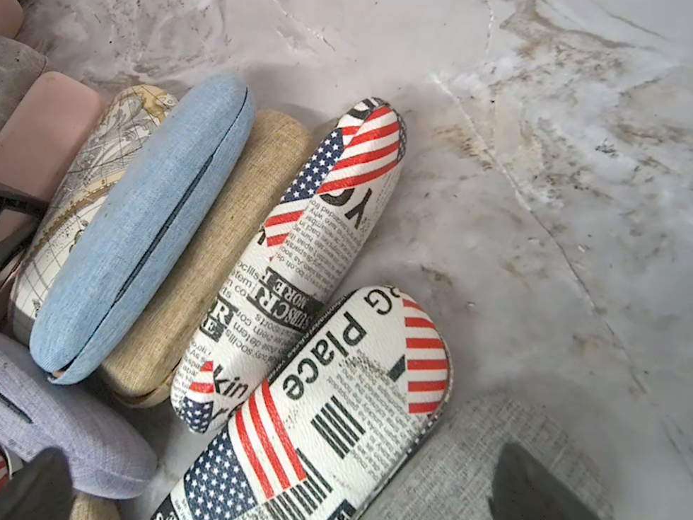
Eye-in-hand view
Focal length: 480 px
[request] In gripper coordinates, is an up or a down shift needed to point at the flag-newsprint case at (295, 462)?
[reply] down
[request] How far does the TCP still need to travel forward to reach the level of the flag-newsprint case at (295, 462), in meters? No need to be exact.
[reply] 0.06
